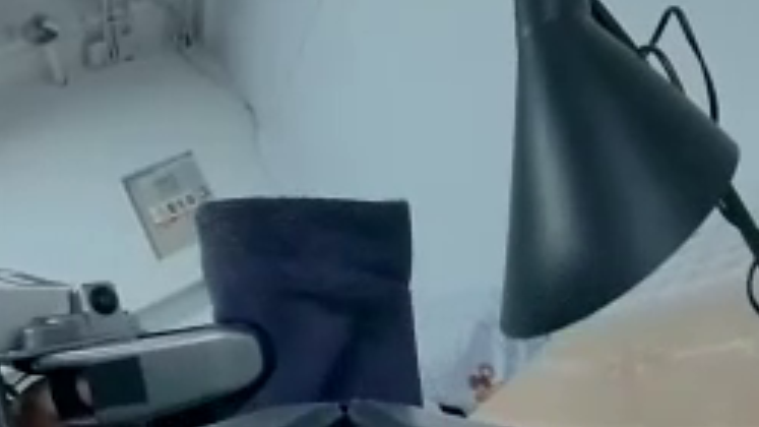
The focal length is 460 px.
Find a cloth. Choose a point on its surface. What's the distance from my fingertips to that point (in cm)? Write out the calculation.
Where the fingertips would meet: at (318, 389), depth: about 10.7 cm
Cloth: at (321, 272), depth: about 18.3 cm
Ahead = object depth - fingertip depth = 18.3 - 10.7 = 7.6 cm
Right of the fingertips: about -0.3 cm
Down from the fingertips: about -1.3 cm
Total distance = sqrt(ahead^2 + right^2 + down^2) = sqrt(7.6^2 + (-0.3)^2 + (-1.3)^2) = 7.7 cm
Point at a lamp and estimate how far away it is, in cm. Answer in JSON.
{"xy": [617, 163], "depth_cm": 17.9}
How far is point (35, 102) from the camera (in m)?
2.703
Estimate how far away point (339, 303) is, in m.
0.184
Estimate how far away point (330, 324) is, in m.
0.182
